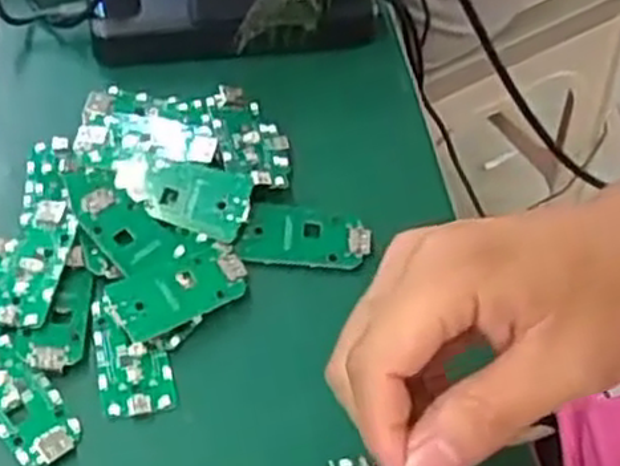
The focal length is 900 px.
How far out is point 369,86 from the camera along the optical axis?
0.503 m

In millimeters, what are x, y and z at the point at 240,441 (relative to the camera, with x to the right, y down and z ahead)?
(-30, 89, 376)

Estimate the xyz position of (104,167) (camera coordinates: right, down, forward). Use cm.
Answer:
(-10.2, -3.2, 43.7)

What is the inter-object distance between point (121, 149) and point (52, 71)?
0.305 ft

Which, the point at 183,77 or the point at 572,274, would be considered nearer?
the point at 572,274

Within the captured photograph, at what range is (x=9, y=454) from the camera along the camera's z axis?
35.0 centimetres

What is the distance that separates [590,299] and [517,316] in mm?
21

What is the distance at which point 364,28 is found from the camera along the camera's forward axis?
510 millimetres

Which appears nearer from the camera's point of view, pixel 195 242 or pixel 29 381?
pixel 29 381

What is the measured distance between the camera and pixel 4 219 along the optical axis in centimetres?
42.3

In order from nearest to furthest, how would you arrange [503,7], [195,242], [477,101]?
1. [195,242]
2. [503,7]
3. [477,101]

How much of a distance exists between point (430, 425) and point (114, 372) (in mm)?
156

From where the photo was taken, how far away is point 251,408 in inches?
15.16

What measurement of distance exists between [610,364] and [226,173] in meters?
0.207

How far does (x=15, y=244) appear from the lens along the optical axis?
1.320ft

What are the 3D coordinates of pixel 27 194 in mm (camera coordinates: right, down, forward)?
(-139, -19, 428)

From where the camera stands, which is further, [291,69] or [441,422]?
[291,69]

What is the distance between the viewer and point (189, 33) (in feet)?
1.588

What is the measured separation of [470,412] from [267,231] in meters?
0.176

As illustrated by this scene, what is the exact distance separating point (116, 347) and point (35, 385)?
39 millimetres

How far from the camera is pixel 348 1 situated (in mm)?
503

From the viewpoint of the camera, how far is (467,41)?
0.847m

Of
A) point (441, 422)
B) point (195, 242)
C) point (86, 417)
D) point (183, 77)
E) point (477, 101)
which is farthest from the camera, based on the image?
point (477, 101)
